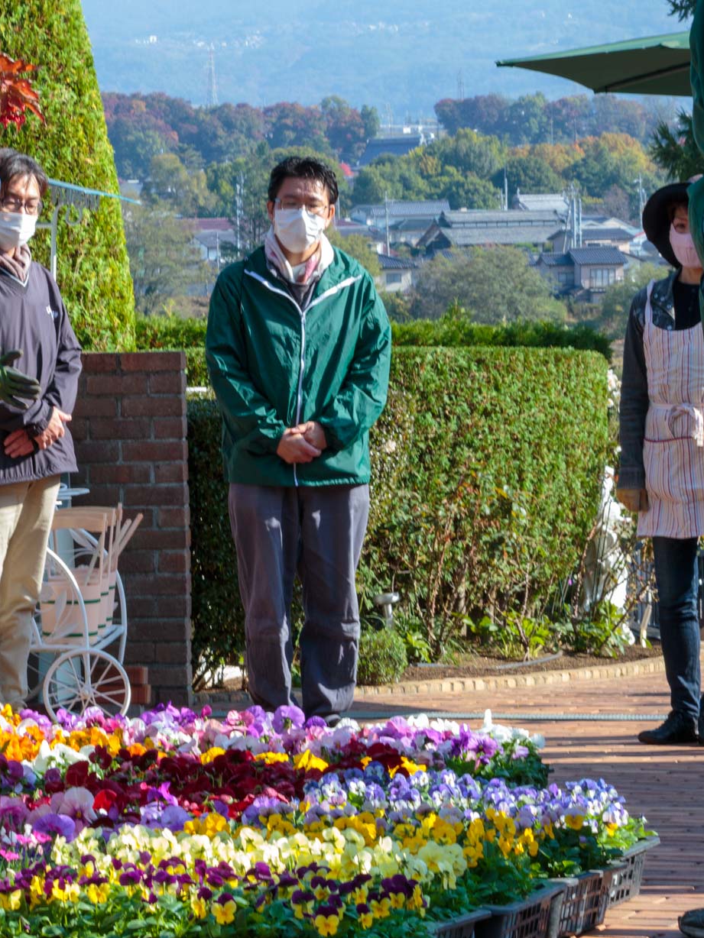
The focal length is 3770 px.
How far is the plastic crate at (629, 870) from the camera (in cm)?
940.6
